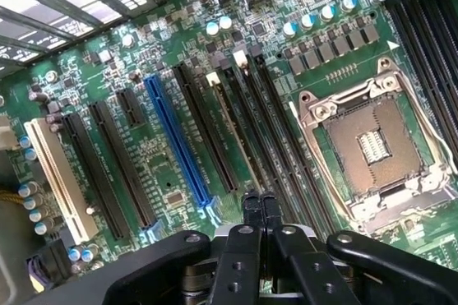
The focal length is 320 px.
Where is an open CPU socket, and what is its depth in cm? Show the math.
Location: (373, 145)
Endpoints: (352, 87), (407, 213)
Size in the image = √((407 - 352)² + (213 - 87)²) = 137 px
True size ≈ 8.6 cm
Depth = focal length · true size / size in the image = 320 · 8.6 / 137 = 20.1 cm
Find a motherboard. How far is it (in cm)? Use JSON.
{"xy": [157, 175], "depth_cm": 21.8}
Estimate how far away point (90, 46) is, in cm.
21.8
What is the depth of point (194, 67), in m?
0.215
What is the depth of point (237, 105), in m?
0.213
